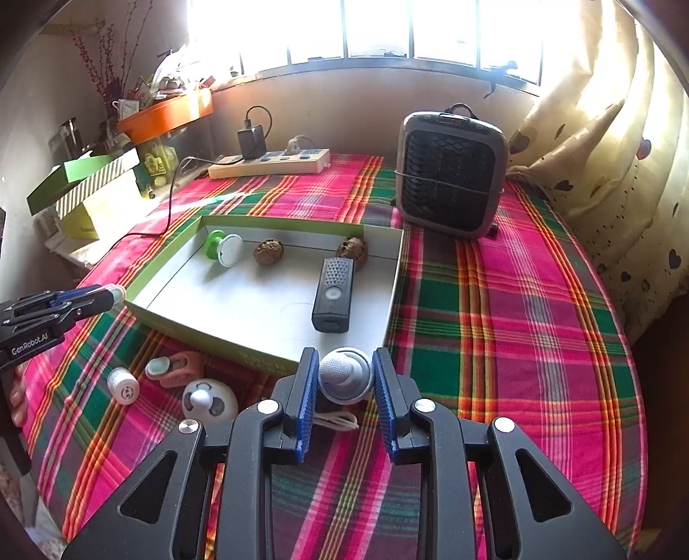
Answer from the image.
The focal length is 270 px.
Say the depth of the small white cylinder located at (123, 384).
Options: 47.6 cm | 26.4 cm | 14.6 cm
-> 14.6 cm
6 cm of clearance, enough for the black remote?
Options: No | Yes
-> Yes
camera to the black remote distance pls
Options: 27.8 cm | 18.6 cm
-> 18.6 cm
